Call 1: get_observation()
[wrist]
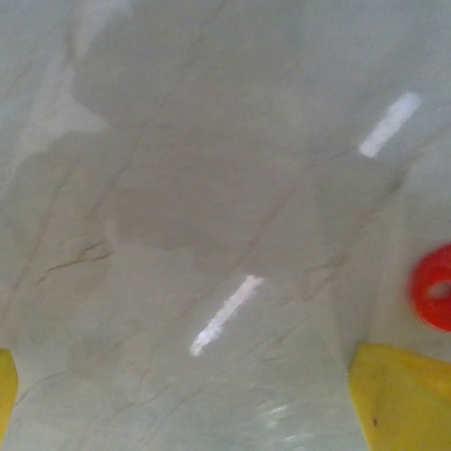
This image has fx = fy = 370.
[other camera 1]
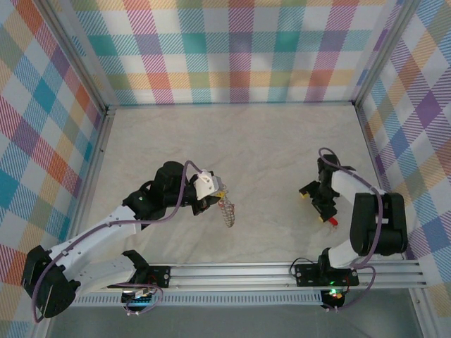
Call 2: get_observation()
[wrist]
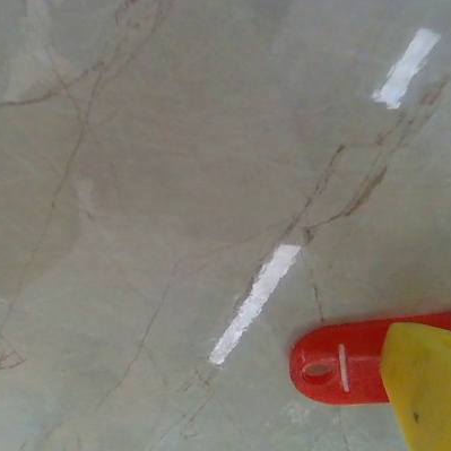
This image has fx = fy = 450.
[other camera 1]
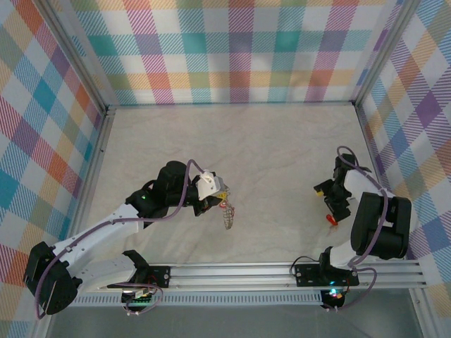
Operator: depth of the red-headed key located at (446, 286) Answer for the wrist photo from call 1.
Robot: 7.6 cm
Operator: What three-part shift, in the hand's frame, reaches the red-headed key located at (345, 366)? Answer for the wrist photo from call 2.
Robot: right by 3.9 cm / down by 0.8 cm / forward by 0.2 cm
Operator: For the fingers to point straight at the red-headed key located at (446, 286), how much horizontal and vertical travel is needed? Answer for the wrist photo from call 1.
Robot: right by 5.5 cm / up by 2.7 cm
